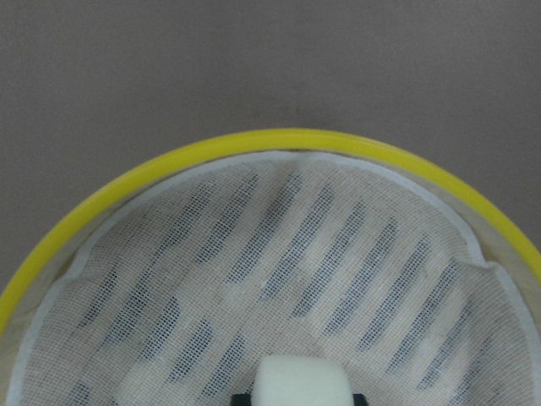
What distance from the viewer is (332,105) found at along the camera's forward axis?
191 mm

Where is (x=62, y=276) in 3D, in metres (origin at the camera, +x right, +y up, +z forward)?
(-0.077, -0.026, 0.146)

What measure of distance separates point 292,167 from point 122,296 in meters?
0.09

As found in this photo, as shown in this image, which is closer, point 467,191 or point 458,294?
point 467,191

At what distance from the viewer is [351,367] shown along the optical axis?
16.6cm

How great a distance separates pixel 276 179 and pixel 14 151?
0.424 ft

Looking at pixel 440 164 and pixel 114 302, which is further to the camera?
pixel 440 164

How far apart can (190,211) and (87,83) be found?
8.7 cm

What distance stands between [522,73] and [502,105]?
1.9cm

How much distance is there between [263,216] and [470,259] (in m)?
0.09

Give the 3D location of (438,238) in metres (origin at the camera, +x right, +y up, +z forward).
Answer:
(0.069, -0.013, 0.162)

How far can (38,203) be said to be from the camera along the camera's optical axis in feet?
0.62

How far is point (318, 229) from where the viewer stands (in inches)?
6.55

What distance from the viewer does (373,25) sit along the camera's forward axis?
0.629 feet

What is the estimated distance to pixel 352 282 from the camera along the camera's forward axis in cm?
16.8

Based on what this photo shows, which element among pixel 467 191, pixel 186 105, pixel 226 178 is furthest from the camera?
pixel 186 105

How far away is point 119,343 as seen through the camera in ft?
0.53

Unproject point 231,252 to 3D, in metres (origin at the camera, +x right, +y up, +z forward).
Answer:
(-0.017, -0.020, 0.165)

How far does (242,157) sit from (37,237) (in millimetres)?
115

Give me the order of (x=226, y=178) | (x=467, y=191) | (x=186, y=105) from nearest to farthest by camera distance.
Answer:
(x=467, y=191), (x=226, y=178), (x=186, y=105)

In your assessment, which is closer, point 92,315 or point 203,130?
point 92,315

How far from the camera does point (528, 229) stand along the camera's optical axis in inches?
7.66

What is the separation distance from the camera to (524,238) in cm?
13.3
